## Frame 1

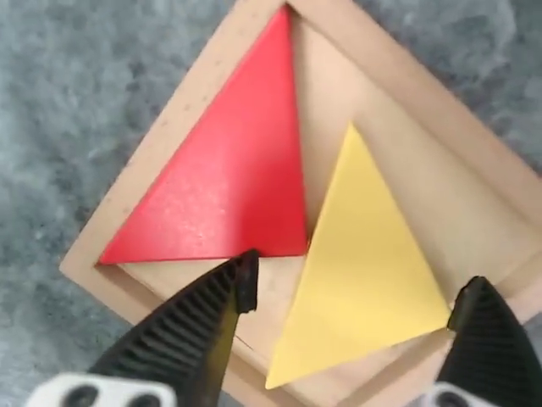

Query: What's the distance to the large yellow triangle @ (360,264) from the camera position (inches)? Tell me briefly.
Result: Roughly 4.9 in.
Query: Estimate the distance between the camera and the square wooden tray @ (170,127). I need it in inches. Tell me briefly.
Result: Roughly 4.6 in.
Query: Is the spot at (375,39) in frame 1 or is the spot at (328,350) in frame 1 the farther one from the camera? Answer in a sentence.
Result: That's the spot at (328,350) in frame 1.
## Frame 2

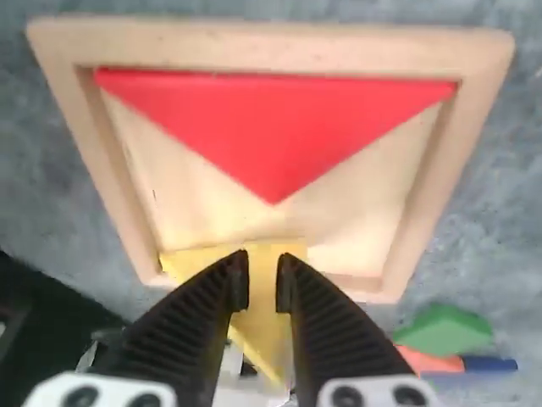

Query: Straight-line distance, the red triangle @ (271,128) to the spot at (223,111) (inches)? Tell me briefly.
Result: Around 0.6 in.
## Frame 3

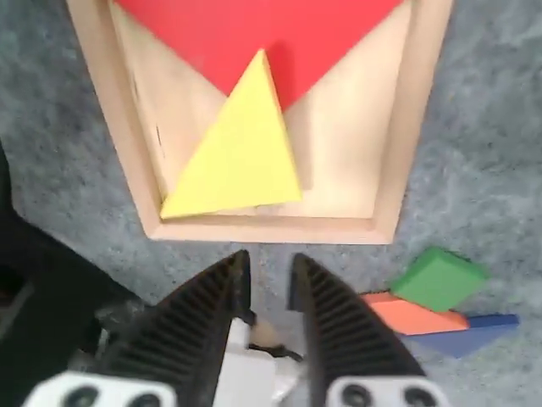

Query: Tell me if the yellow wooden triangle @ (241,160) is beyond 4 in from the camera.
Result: yes
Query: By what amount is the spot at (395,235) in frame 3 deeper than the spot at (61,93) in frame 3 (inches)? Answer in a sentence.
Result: It's 1.7 in farther away.
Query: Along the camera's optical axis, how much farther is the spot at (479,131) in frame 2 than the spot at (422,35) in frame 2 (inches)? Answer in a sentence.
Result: That's about 0.8 in.
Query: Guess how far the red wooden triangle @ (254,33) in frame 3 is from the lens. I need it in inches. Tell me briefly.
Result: About 5.3 in from the camera.
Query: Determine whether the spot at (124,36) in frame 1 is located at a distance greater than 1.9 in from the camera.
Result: yes
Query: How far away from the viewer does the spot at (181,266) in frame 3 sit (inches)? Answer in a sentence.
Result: That's 8.9 in.
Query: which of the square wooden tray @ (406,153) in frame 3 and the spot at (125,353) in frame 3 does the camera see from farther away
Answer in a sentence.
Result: The square wooden tray @ (406,153) in frame 3 is farther.
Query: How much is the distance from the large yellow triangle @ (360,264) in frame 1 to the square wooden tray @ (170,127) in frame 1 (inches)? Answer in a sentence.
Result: It comes to 2.9 in.
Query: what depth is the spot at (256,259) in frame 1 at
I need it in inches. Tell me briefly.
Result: 4.9 in, roughly.
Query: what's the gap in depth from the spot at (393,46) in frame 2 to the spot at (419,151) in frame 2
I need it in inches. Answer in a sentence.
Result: The spot at (419,151) in frame 2 is farther by 1.2 in.
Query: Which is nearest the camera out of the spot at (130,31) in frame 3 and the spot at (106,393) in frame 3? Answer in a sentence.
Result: The spot at (106,393) in frame 3 is closer to the camera.
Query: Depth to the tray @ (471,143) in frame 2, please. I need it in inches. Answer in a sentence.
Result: It's roughly 4.9 in from the lens.
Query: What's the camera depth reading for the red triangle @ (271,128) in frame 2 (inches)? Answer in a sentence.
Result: Its depth is about 4.8 in.
